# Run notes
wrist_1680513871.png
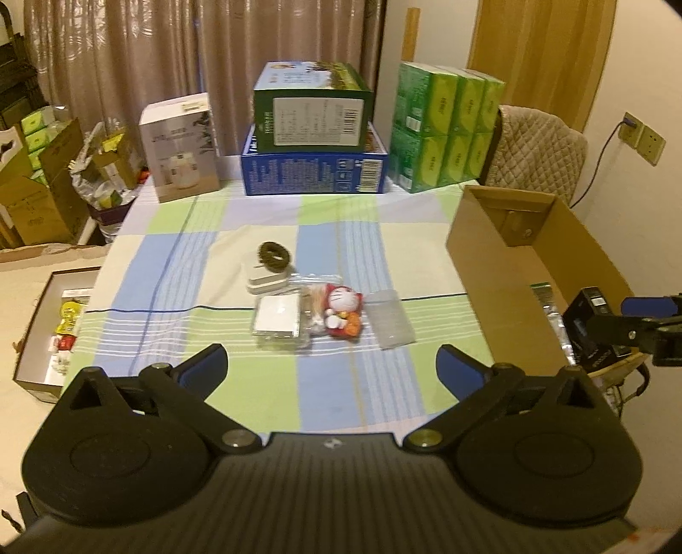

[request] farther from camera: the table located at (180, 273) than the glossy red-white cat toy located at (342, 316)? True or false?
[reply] True
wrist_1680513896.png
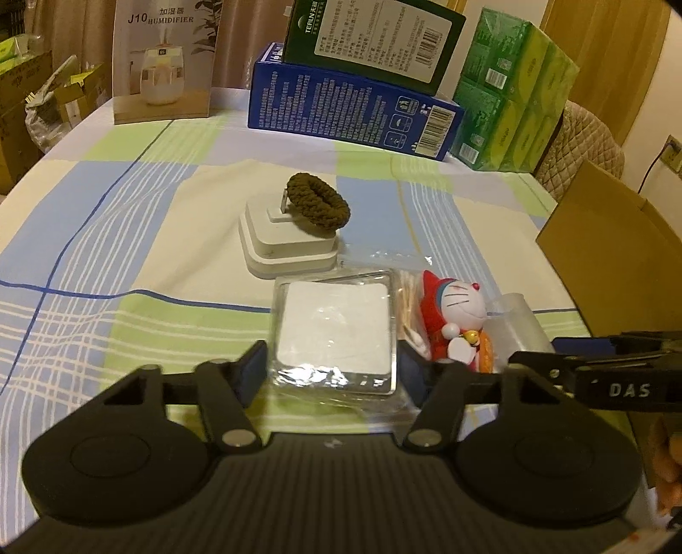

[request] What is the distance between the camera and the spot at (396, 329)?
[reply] I'd estimate 14.8 centimetres.
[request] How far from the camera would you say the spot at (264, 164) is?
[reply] The spot at (264, 164) sits about 30.5 centimetres away.
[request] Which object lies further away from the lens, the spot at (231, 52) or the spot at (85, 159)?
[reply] the spot at (231, 52)
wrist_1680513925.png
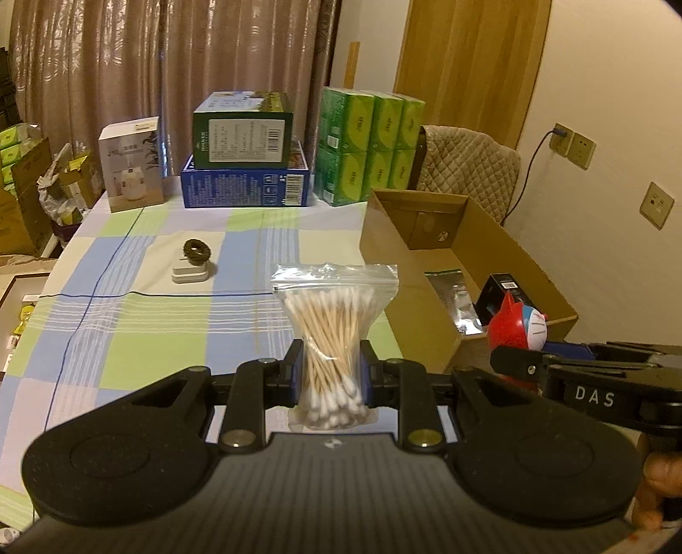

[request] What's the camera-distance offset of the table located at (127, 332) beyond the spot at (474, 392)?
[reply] The table located at (127, 332) sits 29.9 centimetres further back.
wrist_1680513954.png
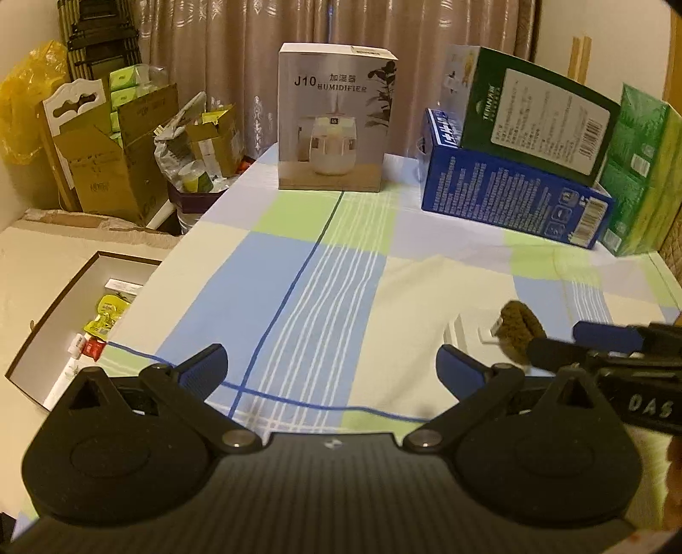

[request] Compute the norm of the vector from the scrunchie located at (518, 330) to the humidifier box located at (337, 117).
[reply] Best guess: 29.1 centimetres.
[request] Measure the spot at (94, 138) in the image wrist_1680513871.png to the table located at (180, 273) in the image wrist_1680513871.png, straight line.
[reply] I'd say 89.7 centimetres.
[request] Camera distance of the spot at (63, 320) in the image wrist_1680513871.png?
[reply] Depth: 62.8 centimetres.
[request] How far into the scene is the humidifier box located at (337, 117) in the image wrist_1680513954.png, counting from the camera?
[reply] 33.8 centimetres from the camera.
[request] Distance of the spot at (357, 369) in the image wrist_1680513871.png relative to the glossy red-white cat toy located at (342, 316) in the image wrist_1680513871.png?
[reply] roughly 6.8 centimetres
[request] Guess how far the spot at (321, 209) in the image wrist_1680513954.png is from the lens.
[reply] Roughly 37.0 centimetres from the viewpoint.
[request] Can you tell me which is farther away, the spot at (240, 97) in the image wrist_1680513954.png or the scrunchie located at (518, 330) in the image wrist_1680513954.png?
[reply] The spot at (240, 97) in the image wrist_1680513954.png is the farther one.
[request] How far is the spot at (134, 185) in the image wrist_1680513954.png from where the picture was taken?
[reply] Estimated at 78.8 centimetres.
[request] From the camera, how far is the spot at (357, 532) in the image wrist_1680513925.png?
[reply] 3.7 centimetres or so.
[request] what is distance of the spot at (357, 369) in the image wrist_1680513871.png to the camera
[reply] Roughly 37.5 centimetres from the viewpoint.
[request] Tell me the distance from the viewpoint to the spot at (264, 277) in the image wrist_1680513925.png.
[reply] Estimated at 51.2 centimetres.
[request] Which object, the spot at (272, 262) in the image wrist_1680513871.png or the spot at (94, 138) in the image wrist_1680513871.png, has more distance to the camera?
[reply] My answer is the spot at (94, 138) in the image wrist_1680513871.png.
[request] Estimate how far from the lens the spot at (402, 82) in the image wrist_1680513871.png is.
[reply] Roughly 52.1 centimetres.
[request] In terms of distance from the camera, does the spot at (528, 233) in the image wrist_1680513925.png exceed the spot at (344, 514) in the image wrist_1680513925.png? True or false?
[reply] True
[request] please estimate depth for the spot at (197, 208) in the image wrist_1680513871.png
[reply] 56.7 centimetres, roughly.
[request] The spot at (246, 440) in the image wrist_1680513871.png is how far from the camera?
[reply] I'd say 5.9 centimetres.
